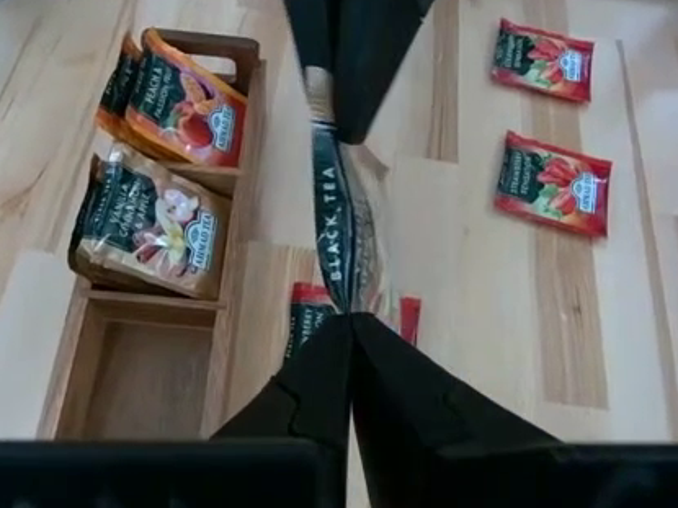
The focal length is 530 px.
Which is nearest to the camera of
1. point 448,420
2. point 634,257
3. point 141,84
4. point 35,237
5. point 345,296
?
point 448,420

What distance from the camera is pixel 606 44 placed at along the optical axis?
0.43m

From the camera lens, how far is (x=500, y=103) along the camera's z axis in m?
0.39

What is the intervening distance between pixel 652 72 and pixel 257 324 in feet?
1.19

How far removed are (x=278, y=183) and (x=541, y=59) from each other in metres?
0.23

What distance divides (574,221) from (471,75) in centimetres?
13.2

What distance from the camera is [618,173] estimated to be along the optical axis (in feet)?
1.25

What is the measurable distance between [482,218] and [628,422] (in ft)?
0.47

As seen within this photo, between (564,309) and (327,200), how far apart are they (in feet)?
0.86

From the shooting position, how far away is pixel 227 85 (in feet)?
1.04

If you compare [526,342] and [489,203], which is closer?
[526,342]

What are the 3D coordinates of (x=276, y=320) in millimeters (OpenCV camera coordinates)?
(-36, 39, 305)

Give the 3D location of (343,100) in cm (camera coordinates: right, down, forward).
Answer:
(0.1, -3.3, 11.5)

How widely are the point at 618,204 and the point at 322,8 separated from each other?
320mm

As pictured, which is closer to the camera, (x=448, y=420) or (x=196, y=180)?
(x=448, y=420)

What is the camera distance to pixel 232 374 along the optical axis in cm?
29.0

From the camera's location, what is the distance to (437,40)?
1.352 feet

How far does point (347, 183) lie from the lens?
11.7 centimetres

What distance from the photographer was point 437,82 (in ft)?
1.29

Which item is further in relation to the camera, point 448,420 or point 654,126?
point 654,126

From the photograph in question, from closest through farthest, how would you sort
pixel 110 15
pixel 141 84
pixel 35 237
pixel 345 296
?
pixel 345 296, pixel 141 84, pixel 35 237, pixel 110 15

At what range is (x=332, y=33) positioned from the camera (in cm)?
11.5

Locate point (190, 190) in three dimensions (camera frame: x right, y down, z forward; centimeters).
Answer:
(-8.1, -3.4, 28.1)
